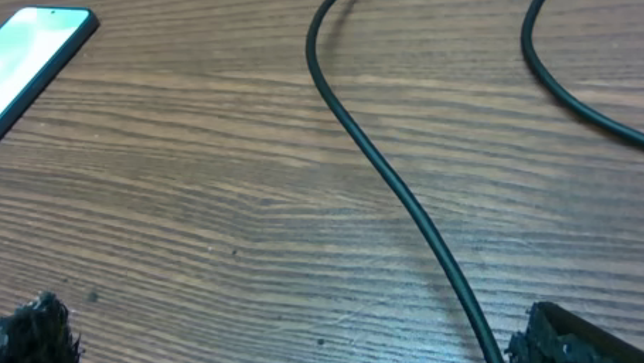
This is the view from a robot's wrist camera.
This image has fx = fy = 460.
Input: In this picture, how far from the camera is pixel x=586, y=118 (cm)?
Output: 18.2 cm
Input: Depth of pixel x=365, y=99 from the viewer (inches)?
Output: 8.4 in
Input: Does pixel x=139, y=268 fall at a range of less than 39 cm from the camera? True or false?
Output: true
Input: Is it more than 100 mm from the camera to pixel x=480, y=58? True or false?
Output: true
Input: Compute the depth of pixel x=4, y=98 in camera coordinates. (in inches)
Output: 10.0 in
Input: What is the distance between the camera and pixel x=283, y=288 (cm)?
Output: 17.1 cm
